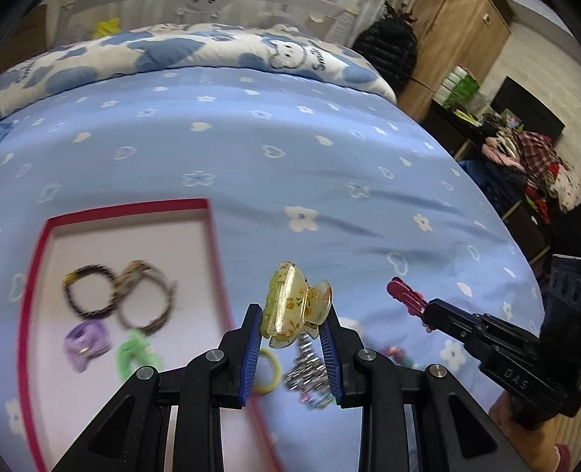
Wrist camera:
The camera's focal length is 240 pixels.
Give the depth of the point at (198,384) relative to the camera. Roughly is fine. 60 millimeters
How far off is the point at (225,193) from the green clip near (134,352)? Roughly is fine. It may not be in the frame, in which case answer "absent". 207 millimeters
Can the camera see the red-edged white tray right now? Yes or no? yes
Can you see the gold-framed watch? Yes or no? no
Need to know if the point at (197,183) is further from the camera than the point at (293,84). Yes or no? no
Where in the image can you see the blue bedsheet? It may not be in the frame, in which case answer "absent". (248,140)
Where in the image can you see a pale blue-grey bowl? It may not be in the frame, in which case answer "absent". absent
